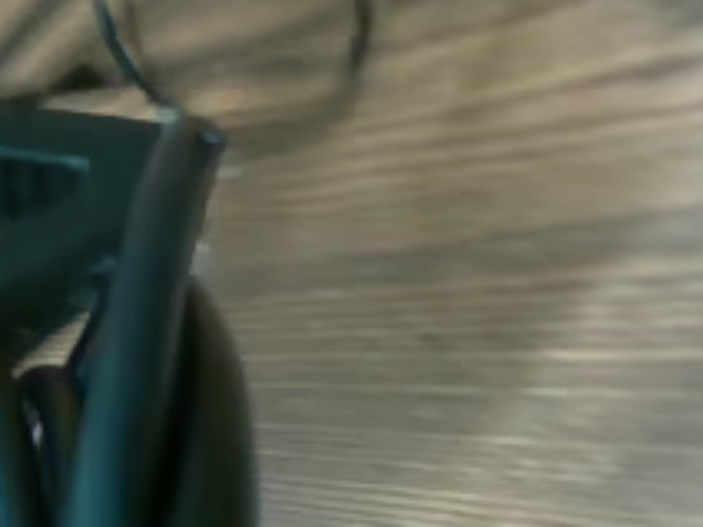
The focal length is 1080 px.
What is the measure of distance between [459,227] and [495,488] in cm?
7.3

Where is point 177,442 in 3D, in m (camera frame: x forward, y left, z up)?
(0.081, 0.013, -0.014)

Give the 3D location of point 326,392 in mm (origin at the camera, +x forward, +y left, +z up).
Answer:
(349, 9, -41)

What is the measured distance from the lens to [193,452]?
80 mm

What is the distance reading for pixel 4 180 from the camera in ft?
0.547

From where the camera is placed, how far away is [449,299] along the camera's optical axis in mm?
315

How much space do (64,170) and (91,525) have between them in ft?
0.323

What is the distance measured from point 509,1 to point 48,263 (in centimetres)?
18.2

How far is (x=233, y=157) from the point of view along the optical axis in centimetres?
37.1

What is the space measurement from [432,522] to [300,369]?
0.065m

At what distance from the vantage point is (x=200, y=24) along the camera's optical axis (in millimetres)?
379

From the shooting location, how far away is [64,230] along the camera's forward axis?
0.505 feet

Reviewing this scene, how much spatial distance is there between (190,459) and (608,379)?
21.9cm

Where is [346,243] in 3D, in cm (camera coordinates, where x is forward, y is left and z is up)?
(33.9, 0.3, 0.6)

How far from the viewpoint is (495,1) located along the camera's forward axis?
0.299 m

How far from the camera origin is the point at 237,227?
0.373 metres

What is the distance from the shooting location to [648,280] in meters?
0.276

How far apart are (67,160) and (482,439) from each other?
18.1 cm
